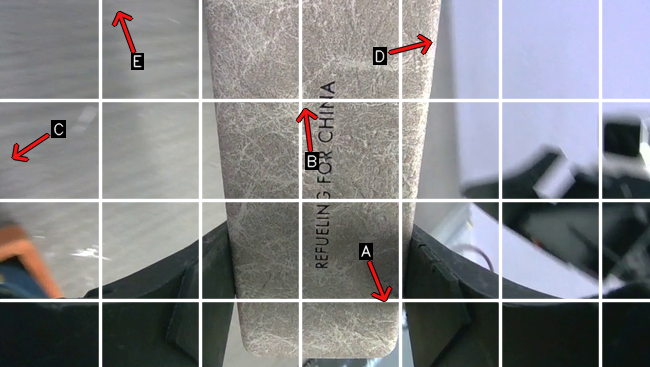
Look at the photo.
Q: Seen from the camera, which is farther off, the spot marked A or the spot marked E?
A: The spot marked E.
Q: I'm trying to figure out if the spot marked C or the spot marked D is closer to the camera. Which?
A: The spot marked D.
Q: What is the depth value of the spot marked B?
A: 99 mm.
